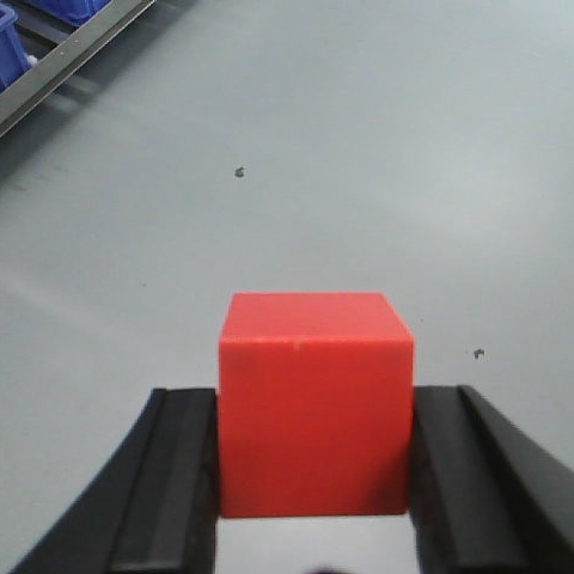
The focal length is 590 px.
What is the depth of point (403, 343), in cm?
9.9
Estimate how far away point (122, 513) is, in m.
0.08
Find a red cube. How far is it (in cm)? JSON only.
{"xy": [316, 365], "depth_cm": 9.9}
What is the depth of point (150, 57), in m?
1.23
